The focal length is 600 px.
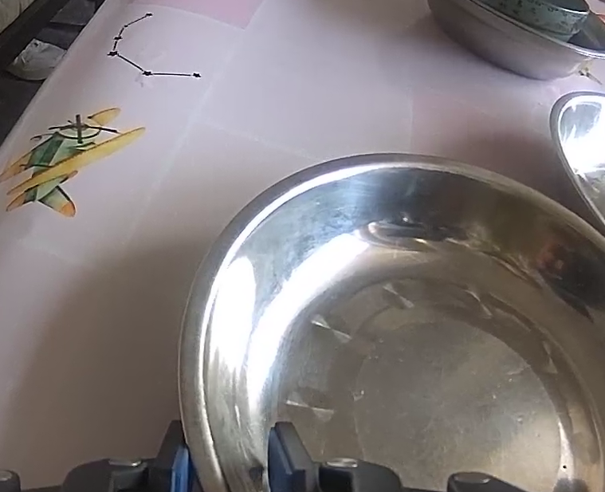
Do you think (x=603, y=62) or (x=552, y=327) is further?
(x=603, y=62)

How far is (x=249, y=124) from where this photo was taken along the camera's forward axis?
0.275 metres

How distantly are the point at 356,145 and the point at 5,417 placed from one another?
200mm

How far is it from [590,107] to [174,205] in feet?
0.830

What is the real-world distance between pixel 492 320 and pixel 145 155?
156 mm

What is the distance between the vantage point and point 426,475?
0.570 ft

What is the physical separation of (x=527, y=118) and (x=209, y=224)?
0.234 m

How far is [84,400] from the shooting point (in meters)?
0.169

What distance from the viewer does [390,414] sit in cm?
18.4

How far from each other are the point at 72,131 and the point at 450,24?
27.4cm

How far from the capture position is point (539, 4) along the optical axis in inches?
14.18

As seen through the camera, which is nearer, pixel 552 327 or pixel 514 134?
pixel 552 327

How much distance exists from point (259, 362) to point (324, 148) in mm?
132

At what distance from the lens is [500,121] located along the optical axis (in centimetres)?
34.3

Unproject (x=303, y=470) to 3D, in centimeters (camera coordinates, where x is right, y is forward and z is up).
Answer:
(0.1, 10.8, -4.3)

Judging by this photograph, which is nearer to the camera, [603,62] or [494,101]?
[494,101]

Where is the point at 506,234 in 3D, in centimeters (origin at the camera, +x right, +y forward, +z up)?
(8.1, 22.7, 0.6)

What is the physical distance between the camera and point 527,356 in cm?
21.3

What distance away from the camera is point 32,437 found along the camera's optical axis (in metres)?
0.157

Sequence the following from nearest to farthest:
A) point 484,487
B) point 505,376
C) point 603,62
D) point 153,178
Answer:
point 484,487, point 505,376, point 153,178, point 603,62

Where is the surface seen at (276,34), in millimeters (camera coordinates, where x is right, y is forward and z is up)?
(-13, 344, 128)

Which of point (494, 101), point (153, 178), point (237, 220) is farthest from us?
point (494, 101)

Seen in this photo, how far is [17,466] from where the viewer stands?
0.492 ft
